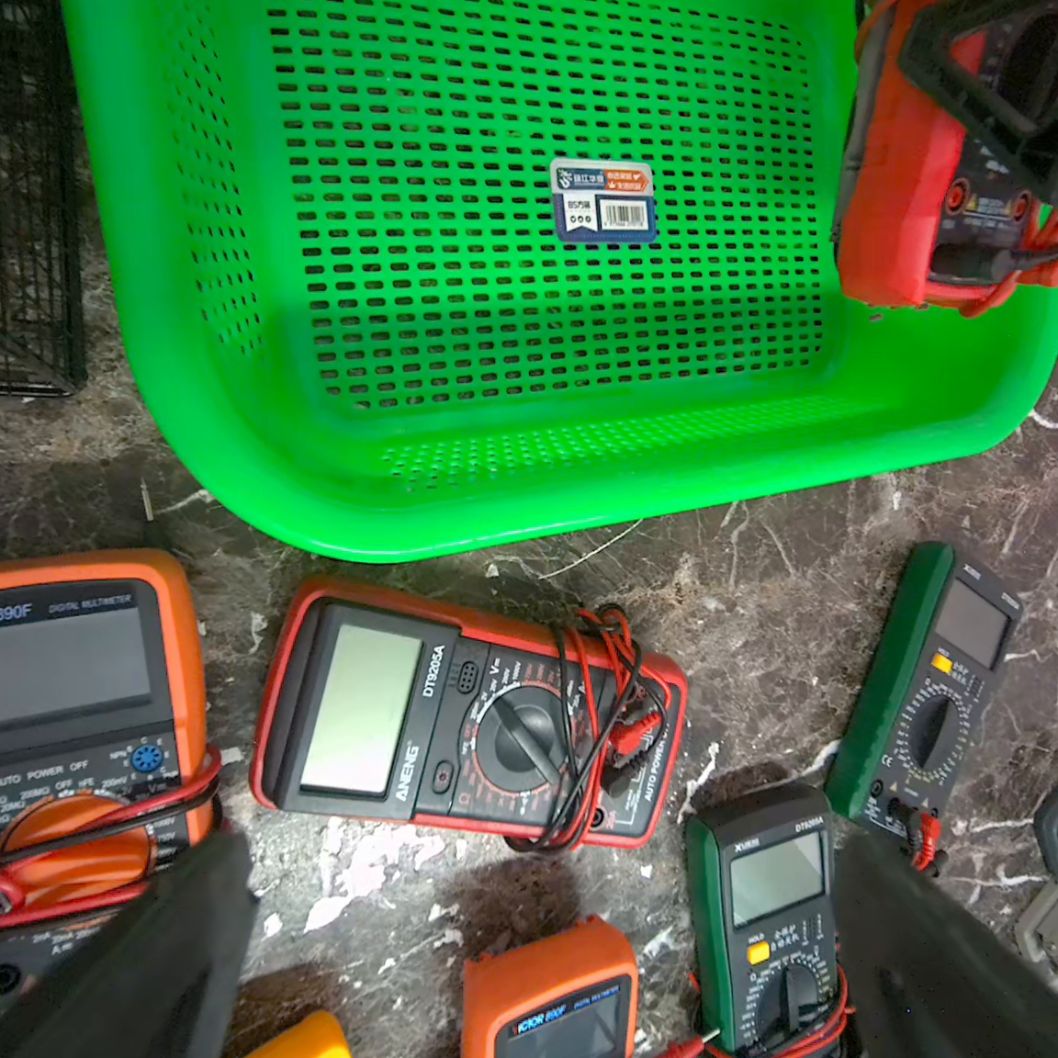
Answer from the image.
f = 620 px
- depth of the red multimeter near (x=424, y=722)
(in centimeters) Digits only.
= 25.3
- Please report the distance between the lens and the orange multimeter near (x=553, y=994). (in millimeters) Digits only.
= 266
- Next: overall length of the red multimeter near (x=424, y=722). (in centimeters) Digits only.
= 18.4
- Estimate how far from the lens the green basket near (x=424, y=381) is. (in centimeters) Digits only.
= 26.4
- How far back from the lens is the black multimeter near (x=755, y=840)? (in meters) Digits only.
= 0.329
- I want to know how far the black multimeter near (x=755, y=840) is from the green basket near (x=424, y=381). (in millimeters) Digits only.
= 279
